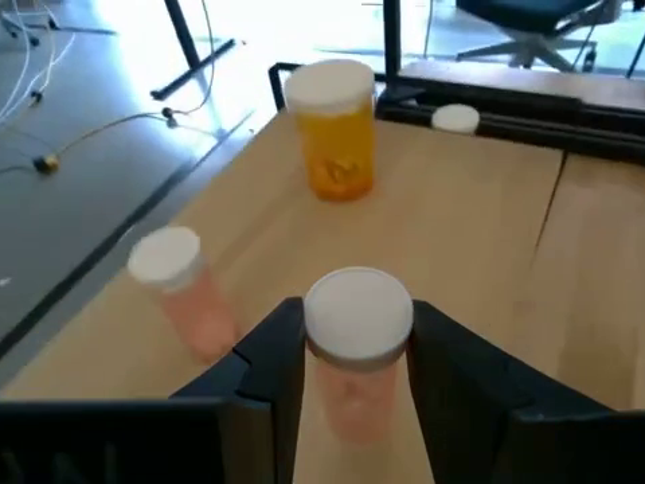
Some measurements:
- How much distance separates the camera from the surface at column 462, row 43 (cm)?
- 228 centimetres
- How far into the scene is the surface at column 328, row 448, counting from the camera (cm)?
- 16 centimetres
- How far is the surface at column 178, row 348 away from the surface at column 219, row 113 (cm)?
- 246 centimetres
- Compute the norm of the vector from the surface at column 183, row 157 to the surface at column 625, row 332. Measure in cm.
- 218 centimetres
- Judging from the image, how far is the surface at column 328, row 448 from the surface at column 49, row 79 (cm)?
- 382 centimetres
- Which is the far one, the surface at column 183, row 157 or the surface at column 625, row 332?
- the surface at column 183, row 157
